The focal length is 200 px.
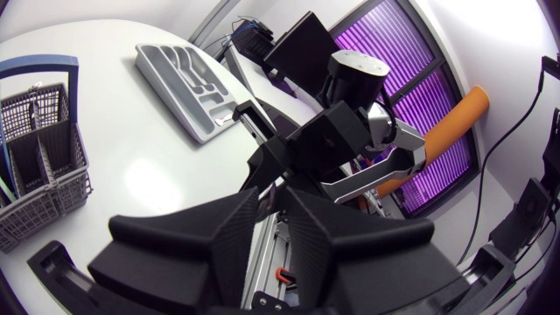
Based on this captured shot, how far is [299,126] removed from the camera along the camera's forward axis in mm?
1250

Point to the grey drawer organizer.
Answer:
(188, 83)

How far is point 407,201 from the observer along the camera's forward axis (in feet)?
8.24

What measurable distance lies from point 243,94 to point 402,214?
3268mm

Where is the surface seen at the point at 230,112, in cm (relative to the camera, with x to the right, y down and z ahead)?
(-14.7, -10.8, 69.2)

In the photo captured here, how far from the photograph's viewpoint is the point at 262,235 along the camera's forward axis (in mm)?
432

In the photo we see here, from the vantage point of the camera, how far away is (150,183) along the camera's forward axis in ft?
1.05

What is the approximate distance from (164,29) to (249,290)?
1190mm

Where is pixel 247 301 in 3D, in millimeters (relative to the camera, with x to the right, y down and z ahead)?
(-44, 285, 271)

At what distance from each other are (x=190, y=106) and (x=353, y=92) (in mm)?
459

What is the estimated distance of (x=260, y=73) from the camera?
1.33 m

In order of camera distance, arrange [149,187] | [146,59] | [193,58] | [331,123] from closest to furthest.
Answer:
[331,123], [149,187], [146,59], [193,58]

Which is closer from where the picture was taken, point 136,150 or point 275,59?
point 136,150

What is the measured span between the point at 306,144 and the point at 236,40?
1.33 m

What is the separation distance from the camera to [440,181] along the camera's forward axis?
86.33 inches

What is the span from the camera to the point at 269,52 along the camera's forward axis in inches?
45.72

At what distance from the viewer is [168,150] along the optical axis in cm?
39.7

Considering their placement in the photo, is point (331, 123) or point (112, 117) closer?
point (331, 123)
